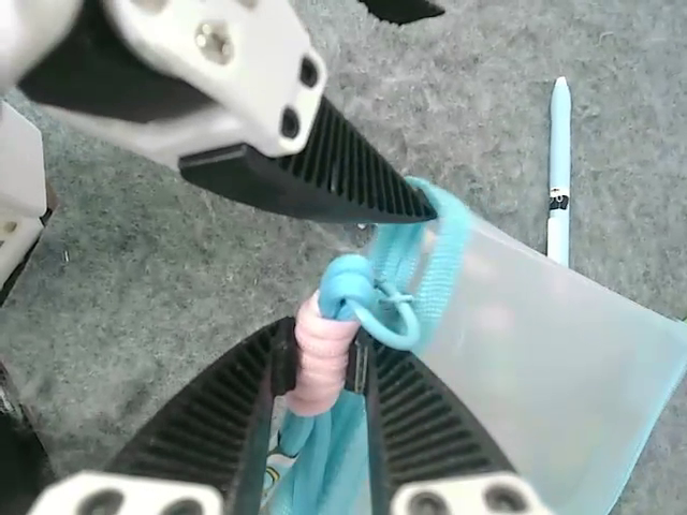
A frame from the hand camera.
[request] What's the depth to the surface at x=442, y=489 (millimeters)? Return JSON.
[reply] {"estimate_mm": 75}
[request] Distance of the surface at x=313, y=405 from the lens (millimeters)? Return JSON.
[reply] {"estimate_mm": 131}
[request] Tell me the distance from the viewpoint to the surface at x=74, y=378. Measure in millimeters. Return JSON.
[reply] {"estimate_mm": 229}
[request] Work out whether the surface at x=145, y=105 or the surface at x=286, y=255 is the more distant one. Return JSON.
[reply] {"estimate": "surface at x=286, y=255"}
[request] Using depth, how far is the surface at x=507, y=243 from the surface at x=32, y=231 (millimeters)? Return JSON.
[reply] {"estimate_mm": 244}
